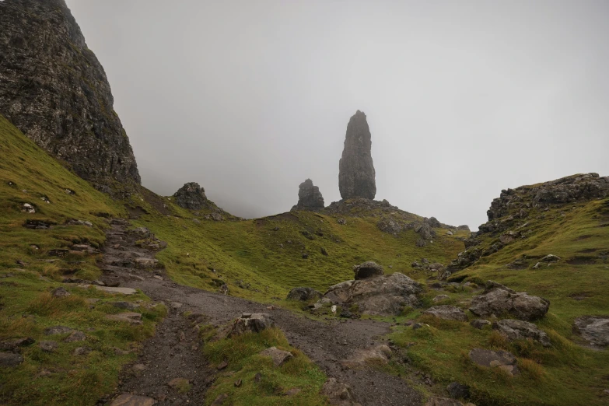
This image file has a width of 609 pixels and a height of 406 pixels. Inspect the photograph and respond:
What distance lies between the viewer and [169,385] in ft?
40.8

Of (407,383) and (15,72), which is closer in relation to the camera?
(407,383)

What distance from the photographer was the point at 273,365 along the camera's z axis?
13.4 metres

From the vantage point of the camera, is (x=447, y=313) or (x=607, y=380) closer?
(x=607, y=380)

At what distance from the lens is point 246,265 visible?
74812 mm

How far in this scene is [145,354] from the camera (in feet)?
48.8

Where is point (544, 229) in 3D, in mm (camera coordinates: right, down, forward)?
(46041, 5008, 47312)

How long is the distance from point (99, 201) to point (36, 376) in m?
74.1

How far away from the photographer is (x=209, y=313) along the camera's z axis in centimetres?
2352

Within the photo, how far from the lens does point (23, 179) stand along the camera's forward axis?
144ft

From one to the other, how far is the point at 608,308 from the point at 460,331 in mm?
13122

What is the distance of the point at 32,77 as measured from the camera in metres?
76.6

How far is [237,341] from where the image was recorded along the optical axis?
15422mm

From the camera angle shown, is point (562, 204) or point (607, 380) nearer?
point (607, 380)

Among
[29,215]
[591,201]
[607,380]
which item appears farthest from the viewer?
[591,201]

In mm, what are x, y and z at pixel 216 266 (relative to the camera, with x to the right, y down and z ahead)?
(-19815, 14291, 55500)

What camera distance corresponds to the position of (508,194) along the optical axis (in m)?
69.8

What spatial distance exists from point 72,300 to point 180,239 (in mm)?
55764

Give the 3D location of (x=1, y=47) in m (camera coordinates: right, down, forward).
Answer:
(-95.11, -48.90, 77.19)

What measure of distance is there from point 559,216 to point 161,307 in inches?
2771

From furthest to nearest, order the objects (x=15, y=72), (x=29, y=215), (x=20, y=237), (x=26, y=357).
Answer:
(x=15, y=72) → (x=29, y=215) → (x=20, y=237) → (x=26, y=357)

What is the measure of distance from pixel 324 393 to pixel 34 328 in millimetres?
15187

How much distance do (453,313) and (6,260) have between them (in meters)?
41.0
